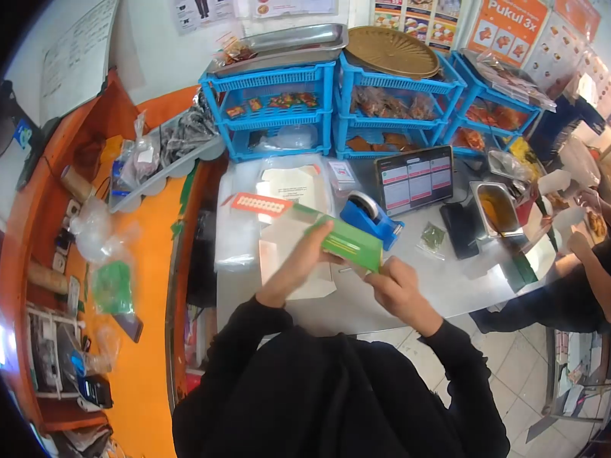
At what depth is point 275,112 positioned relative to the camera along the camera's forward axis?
0.604 metres

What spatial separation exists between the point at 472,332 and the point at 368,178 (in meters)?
1.251

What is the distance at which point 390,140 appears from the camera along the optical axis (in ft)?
2.310

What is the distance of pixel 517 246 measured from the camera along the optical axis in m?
0.510

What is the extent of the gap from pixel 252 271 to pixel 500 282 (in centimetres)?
67.5

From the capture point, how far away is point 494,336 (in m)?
1.035

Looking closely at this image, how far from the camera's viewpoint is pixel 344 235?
30.7 cm

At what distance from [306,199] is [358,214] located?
13.0 centimetres

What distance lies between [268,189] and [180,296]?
1.327ft

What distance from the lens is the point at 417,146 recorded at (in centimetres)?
68.4

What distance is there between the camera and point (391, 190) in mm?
566

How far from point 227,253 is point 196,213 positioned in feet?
0.894

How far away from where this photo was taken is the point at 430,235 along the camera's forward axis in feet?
1.877

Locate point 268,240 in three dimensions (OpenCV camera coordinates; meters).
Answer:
(-0.085, 0.026, 0.542)

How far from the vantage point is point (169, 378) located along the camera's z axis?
460 millimetres

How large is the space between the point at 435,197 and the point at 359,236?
0.425 metres

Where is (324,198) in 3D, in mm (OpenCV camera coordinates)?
(46, -75, 574)

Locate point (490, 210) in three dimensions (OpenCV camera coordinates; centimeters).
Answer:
(56.6, -5.8, 55.8)
